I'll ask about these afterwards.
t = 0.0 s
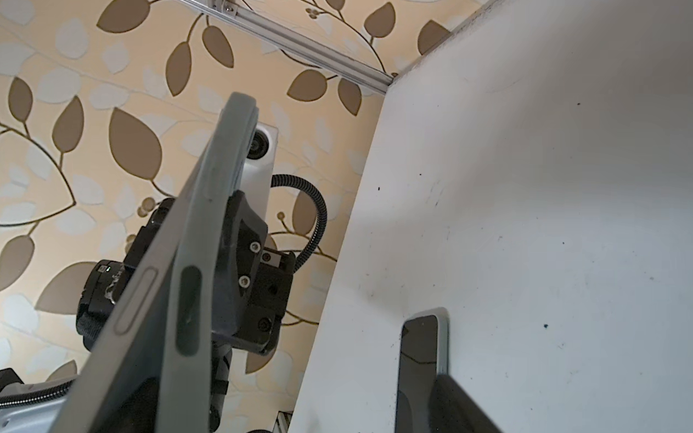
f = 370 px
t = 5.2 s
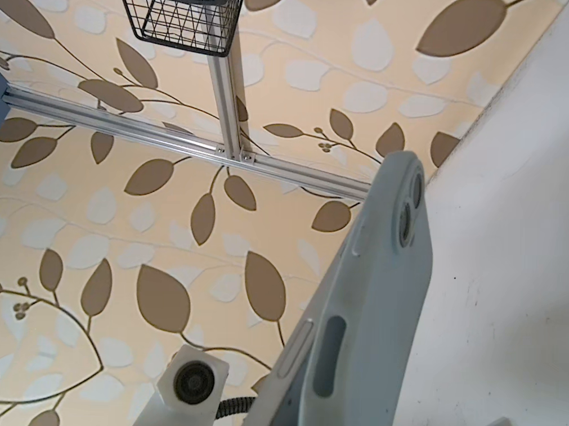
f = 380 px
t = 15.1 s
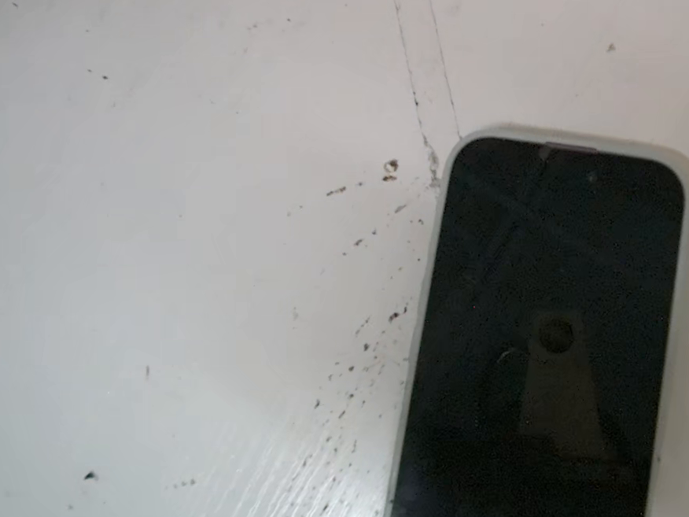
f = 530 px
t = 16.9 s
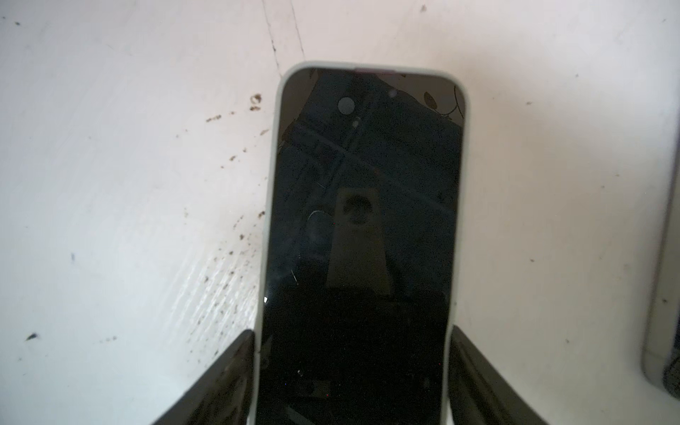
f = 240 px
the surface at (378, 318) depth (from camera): 88mm
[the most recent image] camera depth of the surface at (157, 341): 99mm
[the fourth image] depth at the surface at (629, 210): 100mm
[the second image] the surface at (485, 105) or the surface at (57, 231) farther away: The surface at (57, 231)
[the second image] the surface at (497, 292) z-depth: 380mm
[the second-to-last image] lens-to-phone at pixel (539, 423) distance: 140mm
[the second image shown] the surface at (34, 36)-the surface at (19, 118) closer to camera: The surface at (34, 36)
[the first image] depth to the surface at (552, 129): 357mm
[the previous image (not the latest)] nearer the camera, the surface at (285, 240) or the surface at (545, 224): The surface at (545, 224)
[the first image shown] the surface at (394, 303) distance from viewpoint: 520mm
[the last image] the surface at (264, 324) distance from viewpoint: 89mm
